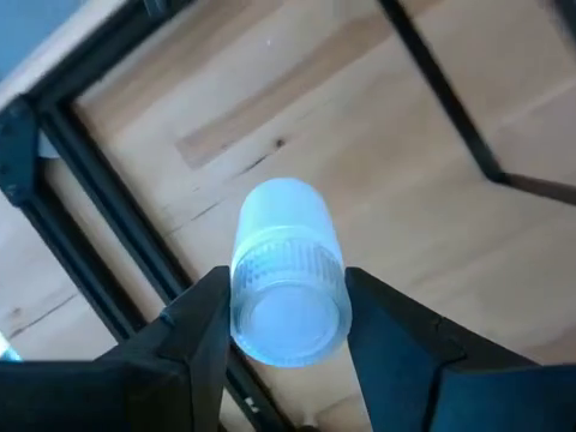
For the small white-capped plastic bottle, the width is three centimetres.
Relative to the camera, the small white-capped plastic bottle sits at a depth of nine centimetres.
